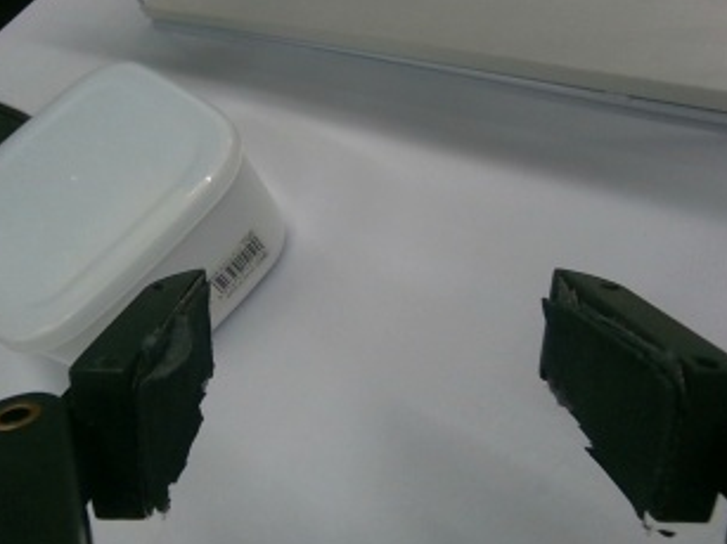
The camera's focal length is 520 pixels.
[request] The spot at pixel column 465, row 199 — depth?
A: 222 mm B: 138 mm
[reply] A
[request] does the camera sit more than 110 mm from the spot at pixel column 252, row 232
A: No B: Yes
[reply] B
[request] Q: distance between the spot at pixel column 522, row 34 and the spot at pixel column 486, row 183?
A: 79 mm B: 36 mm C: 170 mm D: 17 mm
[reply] A
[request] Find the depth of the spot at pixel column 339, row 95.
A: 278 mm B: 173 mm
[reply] A
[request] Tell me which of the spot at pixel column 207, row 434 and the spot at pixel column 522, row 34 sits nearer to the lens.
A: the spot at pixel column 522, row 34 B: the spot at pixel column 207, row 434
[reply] B
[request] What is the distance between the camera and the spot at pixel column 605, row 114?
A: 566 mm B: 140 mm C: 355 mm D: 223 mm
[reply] D
